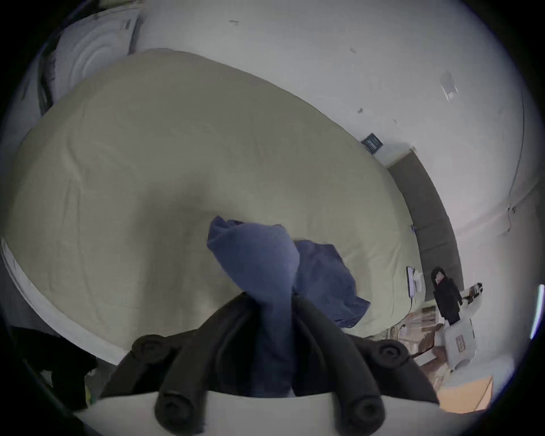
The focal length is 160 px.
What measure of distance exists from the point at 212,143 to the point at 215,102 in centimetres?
20.2

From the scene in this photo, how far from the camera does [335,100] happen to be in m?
0.814

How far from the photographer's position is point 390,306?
17.19 inches

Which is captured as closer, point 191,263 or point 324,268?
point 191,263

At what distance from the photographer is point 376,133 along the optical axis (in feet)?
3.177

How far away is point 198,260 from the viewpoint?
21.7cm

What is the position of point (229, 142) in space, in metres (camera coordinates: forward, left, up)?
(0.338, 0.100, 0.177)

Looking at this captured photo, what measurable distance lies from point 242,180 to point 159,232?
0.182 meters

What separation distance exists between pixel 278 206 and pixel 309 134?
406 millimetres

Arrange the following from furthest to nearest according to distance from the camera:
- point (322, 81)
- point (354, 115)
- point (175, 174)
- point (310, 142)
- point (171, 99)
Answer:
point (354, 115) > point (322, 81) > point (310, 142) > point (171, 99) > point (175, 174)

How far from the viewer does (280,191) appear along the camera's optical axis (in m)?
0.354

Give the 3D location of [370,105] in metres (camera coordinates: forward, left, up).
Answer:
(0.784, -0.666, 0.769)

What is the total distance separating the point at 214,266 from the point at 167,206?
0.123 meters

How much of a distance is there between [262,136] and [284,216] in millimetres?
239

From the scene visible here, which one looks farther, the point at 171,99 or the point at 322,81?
the point at 322,81

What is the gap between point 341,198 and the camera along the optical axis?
48.0 centimetres

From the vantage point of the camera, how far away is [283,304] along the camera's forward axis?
0.083 m

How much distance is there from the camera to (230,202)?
0.924 ft

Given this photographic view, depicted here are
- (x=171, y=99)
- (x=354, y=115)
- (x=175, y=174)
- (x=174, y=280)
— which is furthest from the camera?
(x=354, y=115)

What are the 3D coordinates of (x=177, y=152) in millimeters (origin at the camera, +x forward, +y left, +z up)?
(264, 187, 130)

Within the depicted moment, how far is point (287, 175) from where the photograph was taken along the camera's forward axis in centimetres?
38.8

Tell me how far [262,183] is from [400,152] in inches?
56.50

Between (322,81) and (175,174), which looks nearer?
(175,174)
